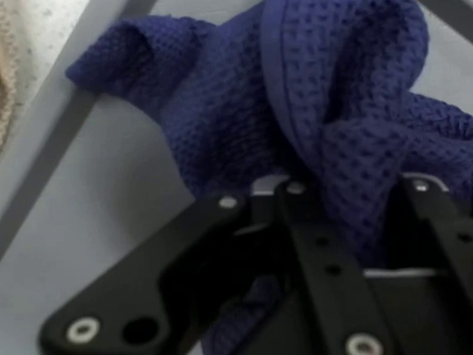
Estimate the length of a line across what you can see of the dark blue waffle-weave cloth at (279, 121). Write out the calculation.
Physical span ≈ 9.3 cm
Endpoints: (185, 183), (425, 26)
Span in the image = sqrt((425 - 185)^2 + (183 - 26)^2) = 287 px
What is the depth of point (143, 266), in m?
0.095
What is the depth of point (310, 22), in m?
0.133
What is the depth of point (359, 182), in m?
0.123
